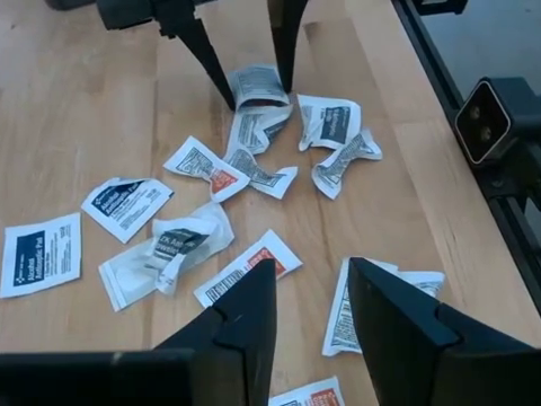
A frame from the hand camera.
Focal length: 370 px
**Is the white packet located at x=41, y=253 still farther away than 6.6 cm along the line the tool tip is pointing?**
yes

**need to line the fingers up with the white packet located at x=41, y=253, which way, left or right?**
left

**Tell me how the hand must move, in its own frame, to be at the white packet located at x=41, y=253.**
left by 16.8 cm, down by 5.7 cm and forward by 12.0 cm

